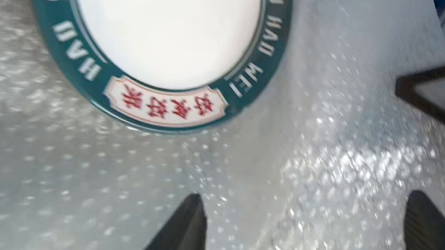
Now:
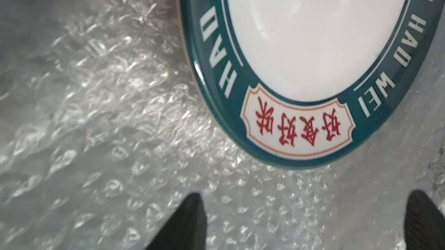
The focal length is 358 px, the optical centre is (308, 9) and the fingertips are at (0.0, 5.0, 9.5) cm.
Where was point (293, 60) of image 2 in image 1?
[155, 55]
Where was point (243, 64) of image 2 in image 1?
[106, 60]
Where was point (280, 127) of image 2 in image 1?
[149, 105]
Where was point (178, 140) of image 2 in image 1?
[58, 116]
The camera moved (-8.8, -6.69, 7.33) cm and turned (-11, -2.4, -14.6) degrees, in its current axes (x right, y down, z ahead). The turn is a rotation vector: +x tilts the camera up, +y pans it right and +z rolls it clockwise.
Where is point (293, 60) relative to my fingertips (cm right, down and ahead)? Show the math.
Match in image 1: (155, 55)
Lens distortion: small
With the camera's turn undone = (155, 55) rotated by (11, 2.4, 14.6) degrees = (174, -51)
Parallax in x = 174 - 293 = -119 px
Pixels from centre = 174 - 308 = -134 px
Depth = (focal length × move right - pixels from centre × move ahead) / parallax = (358 × (-8.8) - (-134) × 7.33) / (-119) = (-3150.4 - (-982.22)) / (-119) = -2168.18 / (-119) = 18.2 cm
Right of the camera = (x - centre x) × depth / focal length = (293 - 308) × 18.2 / 358 = -0.8 cm
Down from the camera = (y - centre y) × depth / focal length = (60 - 9) × 18.2 / 358 = 2.6 cm
Offset = (right, down, depth) - fingertips = (-0.8, 2.6, 18.2) - (0.0, 5.0, 9.5) = (-0.8, -2.4, 8.7) cm
Would closing now pinch that exact spot? no
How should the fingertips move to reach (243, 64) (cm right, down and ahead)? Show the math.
Match in image 1: (106, 60)
Lens distortion: small
With the camera's turn undone = (106, 60) rotated by (11, 2.4, 14.6) degrees = (127, -58)
Parallax in y = -58 - 64 = -122 px
Pixels from centre = -58 - 9 = -67 px
Depth = (focal length × move down - pixels from centre × move ahead) / parallax = (358 × (-6.69) - (-67) × 7.33) / (-122) = (-2395.02 - (-491.11)) / (-122) = -1903.91 / (-122) = 15.6 cm
Right of the camera = (x - centre x) × depth / focal length = (243 - 308) × 15.6 / 358 = -2.8 cm
Down from the camera = (y - centre y) × depth / focal length = (64 - 9) × 15.6 / 358 = 2.4 cm
Offset = (right, down, depth) - fingertips = (-2.8, 2.4, 15.6) - (0.0, 5.0, 9.5) = (-2.8, -2.6, 6.1) cm
Would closing now pinch that exact spot? no
